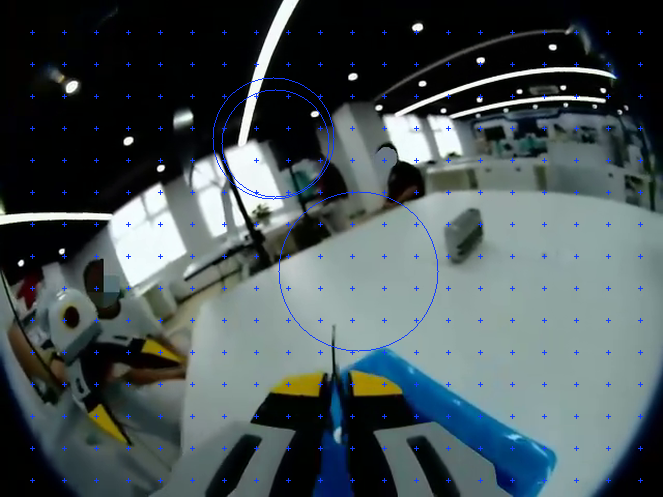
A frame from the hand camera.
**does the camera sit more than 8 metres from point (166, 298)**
No

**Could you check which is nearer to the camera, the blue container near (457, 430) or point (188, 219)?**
blue container near (457, 430)

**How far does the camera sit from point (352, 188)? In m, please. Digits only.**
4.43

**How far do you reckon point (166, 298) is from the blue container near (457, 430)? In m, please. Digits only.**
4.52

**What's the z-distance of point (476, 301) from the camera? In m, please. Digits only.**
0.24

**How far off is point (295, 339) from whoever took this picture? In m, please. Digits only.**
0.31

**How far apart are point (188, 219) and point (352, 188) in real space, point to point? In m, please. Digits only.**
3.42

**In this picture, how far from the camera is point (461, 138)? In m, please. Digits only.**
4.90

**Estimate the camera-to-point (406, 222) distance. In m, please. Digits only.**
0.67

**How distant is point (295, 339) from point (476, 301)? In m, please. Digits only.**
0.26

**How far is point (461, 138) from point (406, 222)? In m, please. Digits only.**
6.56

